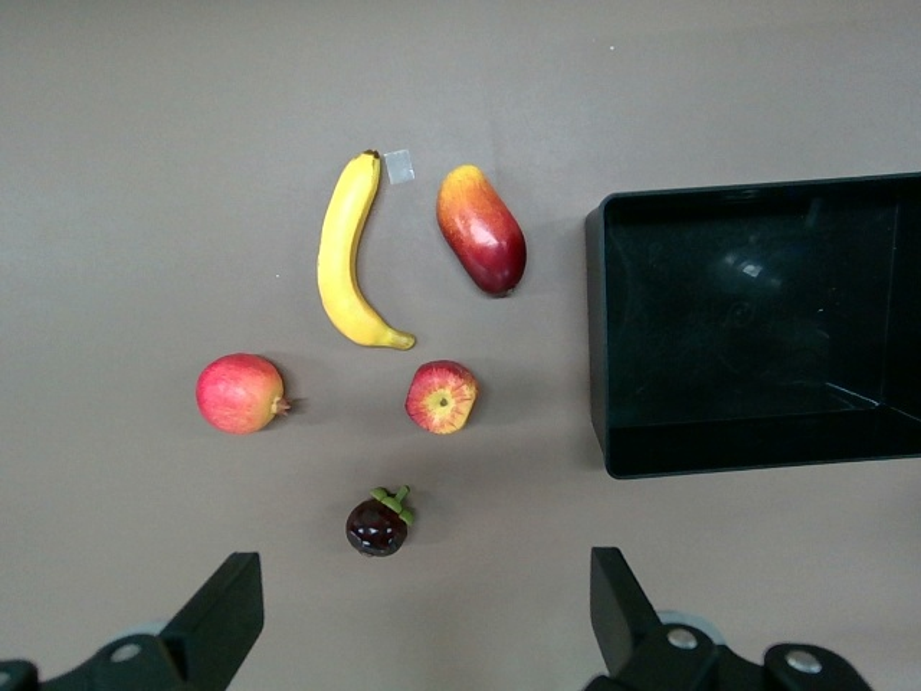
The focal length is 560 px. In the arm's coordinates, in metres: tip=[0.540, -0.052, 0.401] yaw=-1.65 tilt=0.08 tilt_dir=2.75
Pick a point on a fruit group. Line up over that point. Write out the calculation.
Fruit group: pixel (241, 387)
Where the gripper would land: (464, 346)
Gap right in the image ~ -0.206 m
Gap up in the image ~ -0.024 m
Image right, in the arm's axes = (cos(yaw), sin(yaw)) = (cos(-1.65), sin(-1.65)) = (-0.079, -0.997)
Image up, in the arm's axes = (-sin(yaw), cos(yaw)) = (0.997, -0.079)
Move = gap right * image right + gap up * image up = -0.206 * (-0.079, -0.997) + (-0.024) * (0.997, -0.079) = (-0.008, 0.207) m
New position = tip + move = (0.540, -0.052) + (-0.008, 0.207) = (0.532, 0.155) m
Distance to move = sqrt((-0.008)**2 + 0.207**2) = 0.207 m
Already lined up (within 0.02 m)? 0.207 >= 0.02, so no
